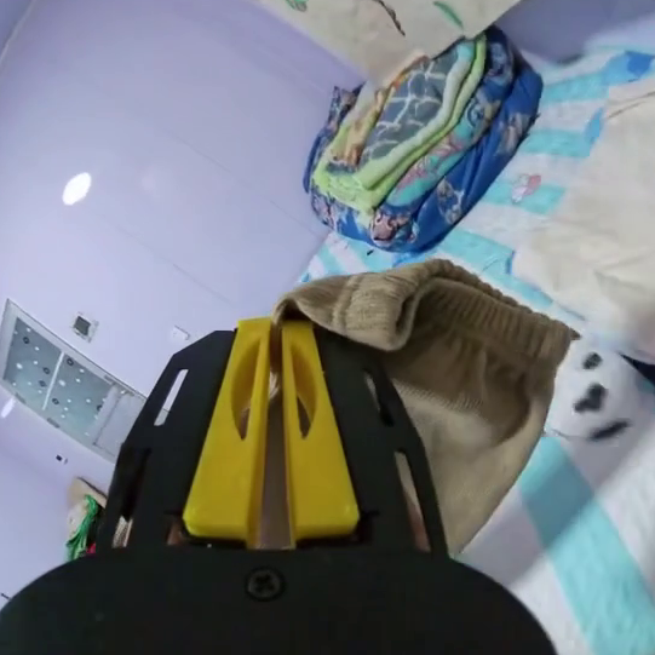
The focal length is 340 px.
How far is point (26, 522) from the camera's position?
191.9 cm

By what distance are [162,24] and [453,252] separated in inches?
69.53

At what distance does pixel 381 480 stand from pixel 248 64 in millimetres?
1823

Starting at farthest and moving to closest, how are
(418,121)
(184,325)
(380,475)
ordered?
1. (184,325)
2. (418,121)
3. (380,475)

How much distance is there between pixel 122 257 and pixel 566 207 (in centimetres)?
188.5

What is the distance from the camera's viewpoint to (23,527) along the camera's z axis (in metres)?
1.87

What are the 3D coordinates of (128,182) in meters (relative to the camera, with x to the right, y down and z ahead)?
(-0.990, -0.752, 1.456)

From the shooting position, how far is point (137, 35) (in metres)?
1.16

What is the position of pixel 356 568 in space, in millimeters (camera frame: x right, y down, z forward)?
(6, 39, 49)

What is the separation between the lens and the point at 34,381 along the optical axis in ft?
6.27

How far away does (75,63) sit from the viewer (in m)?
1.15

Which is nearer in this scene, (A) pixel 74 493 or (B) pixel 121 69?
(B) pixel 121 69

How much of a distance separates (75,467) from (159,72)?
119.65 inches

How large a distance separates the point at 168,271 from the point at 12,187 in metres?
1.16

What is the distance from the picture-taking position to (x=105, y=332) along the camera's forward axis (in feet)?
5.84

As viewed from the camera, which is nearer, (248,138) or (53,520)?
(248,138)

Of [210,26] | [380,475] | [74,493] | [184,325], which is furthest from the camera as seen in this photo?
[74,493]

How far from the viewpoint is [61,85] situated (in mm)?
1178

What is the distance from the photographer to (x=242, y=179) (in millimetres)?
1527

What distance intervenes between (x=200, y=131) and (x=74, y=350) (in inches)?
62.13

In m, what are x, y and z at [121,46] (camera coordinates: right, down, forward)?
(-0.977, -1.447, 1.169)

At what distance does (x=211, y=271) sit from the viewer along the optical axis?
169.1cm
